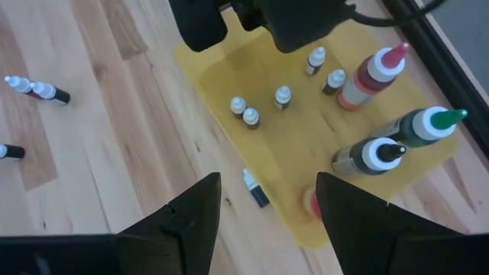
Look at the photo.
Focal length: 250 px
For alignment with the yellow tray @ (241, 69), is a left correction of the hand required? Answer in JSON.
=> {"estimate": true}
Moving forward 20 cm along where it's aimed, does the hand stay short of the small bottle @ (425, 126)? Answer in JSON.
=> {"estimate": false}
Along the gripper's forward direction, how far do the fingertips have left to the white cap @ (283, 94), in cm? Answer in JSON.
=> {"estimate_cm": 18.6}
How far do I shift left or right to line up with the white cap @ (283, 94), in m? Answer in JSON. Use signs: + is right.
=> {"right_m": 0.032}
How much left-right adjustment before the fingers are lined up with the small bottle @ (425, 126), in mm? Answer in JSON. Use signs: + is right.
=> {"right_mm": 142}
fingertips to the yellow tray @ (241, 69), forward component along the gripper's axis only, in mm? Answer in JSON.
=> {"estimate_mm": 245}
